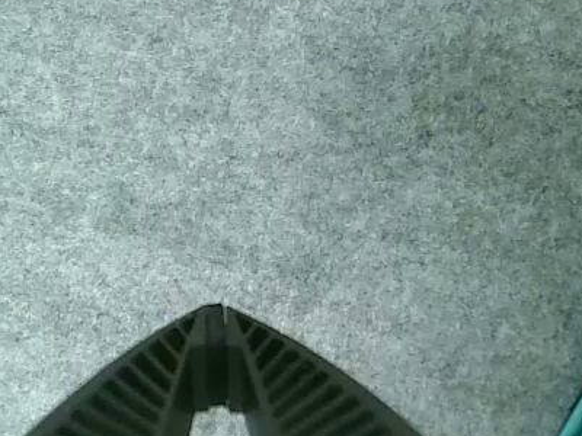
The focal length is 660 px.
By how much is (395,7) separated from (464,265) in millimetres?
97

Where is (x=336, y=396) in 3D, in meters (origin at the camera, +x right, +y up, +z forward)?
(0.007, -0.028, 0.102)

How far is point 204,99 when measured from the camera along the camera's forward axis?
9.37 inches

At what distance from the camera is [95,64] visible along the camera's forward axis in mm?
237

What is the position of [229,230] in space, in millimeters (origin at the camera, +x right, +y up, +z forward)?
(-23, -5, 241)

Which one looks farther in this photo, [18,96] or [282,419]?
[18,96]

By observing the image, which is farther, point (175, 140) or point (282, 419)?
point (175, 140)

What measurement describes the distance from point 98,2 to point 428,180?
13.7 centimetres

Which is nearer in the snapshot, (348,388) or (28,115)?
(348,388)

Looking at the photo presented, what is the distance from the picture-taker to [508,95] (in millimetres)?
241

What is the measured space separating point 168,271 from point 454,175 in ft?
0.364

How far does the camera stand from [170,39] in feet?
0.776

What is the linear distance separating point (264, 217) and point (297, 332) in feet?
0.146

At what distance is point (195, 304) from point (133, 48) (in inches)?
3.80

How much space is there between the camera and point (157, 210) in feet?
0.787

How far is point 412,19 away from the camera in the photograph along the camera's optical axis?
0.779 ft

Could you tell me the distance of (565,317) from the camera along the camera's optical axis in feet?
0.812

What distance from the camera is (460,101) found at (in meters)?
0.241

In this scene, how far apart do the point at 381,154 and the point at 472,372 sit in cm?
8.8

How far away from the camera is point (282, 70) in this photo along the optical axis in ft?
0.779

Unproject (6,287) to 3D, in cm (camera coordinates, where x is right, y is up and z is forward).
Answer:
(-10.6, -2.6, 24.1)
